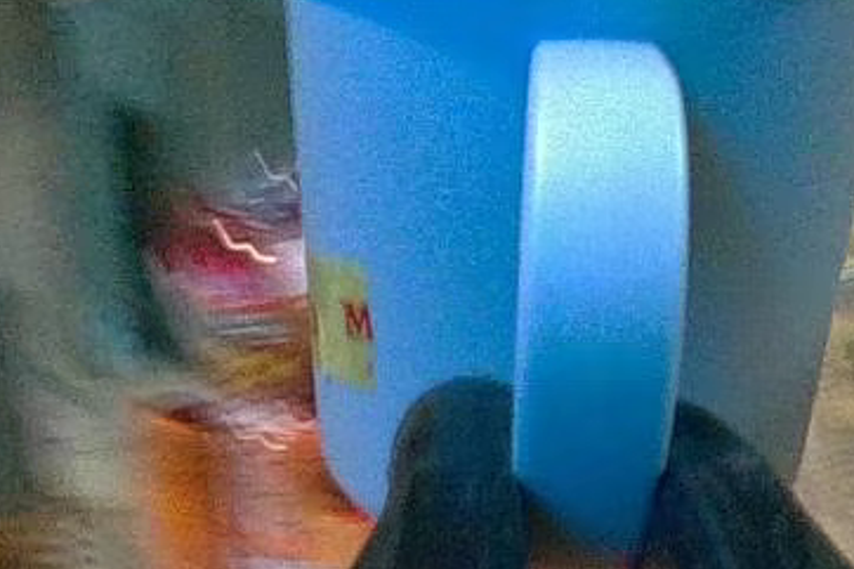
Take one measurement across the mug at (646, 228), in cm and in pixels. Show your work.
Physical span ≈ 6.8 cm
Edge pixels: (305, 223), (847, 231)
Span in pixels = √((847 - 305)² + (231 - 223)²) = 542 px
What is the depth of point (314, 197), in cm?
12.3
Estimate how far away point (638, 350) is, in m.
0.08
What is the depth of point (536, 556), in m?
0.08
